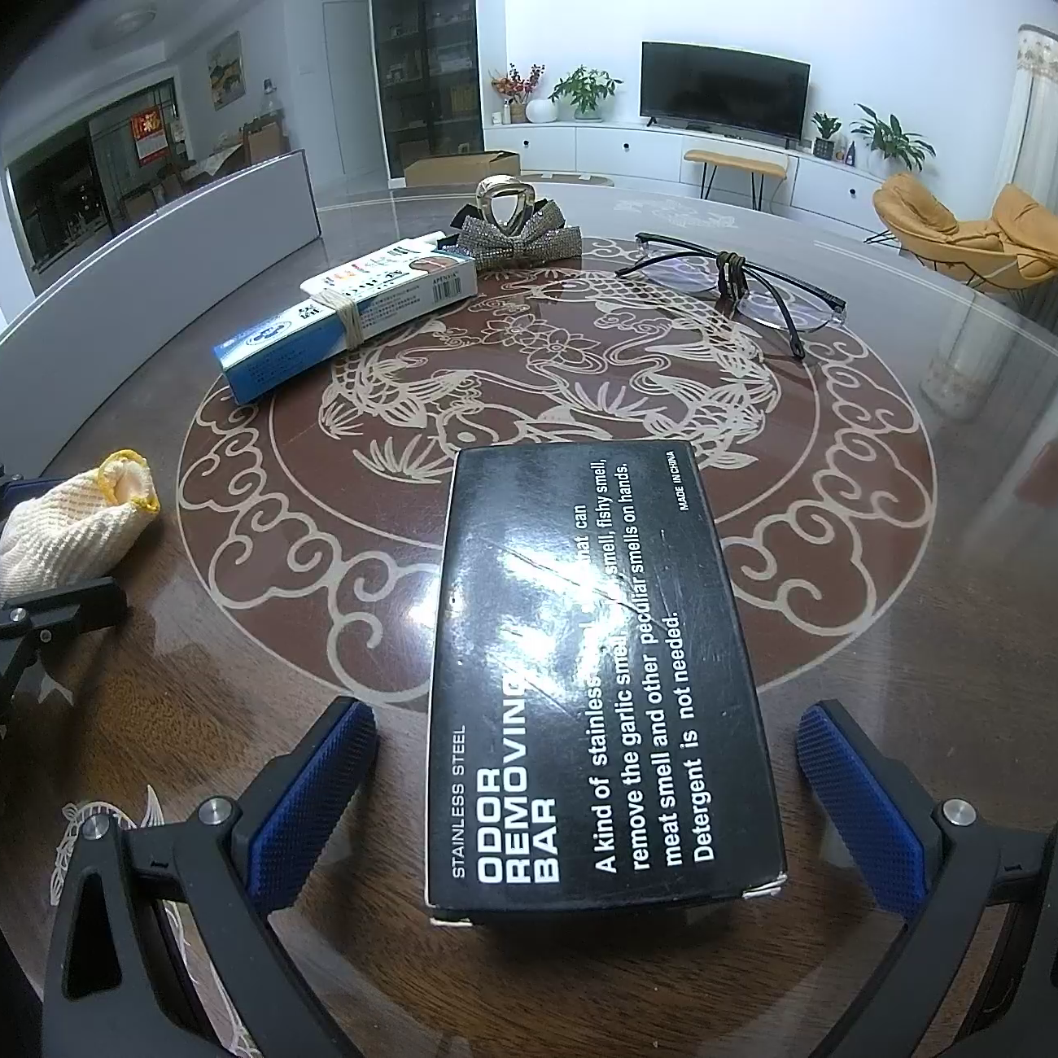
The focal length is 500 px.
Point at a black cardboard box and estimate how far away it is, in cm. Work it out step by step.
Pixel: (601, 684)
Edge pixels: (431, 688), (750, 664)
Size in the image = √((750 - 431)² + (688 - 664)²) = 320 px
True size ≈ 6.6 cm
Distance from the camera = focal length × true size / size in the image = 500 × 6.6 / 320 = 10.3 cm
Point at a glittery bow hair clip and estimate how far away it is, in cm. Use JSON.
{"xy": [515, 229], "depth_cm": 25.8}
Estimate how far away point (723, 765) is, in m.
0.084
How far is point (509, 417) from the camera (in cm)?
18.1
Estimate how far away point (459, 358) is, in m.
0.207
